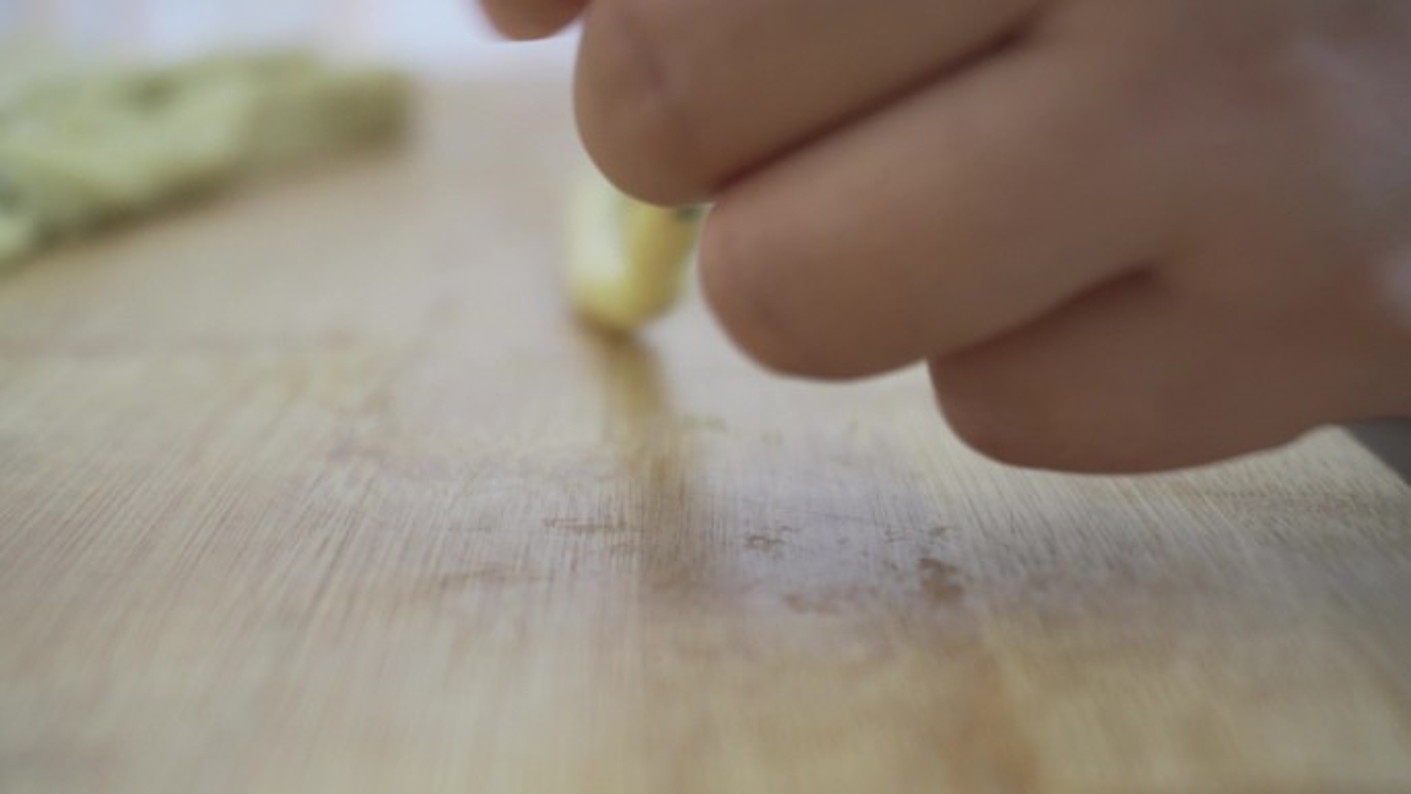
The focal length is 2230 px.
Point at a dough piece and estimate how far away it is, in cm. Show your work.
Pixel: (626, 254)
Edges: (615, 188), (630, 331)
Span in pixels = √((630 - 615)² + (331 - 188)²) = 144 px
Physical span ≈ 1.8 cm
Distance = focal length × physical span / span in pixels = 2230 × 1.8 / 144 = 27.9 cm
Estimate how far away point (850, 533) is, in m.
0.19
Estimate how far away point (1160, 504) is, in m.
0.20
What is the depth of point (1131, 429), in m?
0.18
